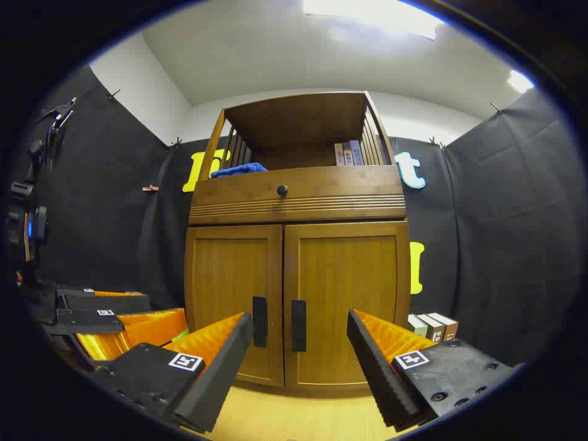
Seen from the camera, the spot at column 335, row 87 lies at a depth of 1700 millimeters.
Seen from the camera, the spot at column 165, row 128 lies at a depth of 1430 millimeters.
Seen from the camera, the spot at column 164, row 201 lies at a depth of 955 millimeters.
Seen from the camera, the spot at column 294, row 301 lies at a depth of 376 millimeters.
Seen from the camera, the spot at column 312, row 264 lies at a depth of 404 millimeters.
Seen from the camera, the spot at column 283, row 261 lies at a depth of 429 millimeters.
The estimated depth of the spot at column 297, row 365 from the camera is 345 millimeters.
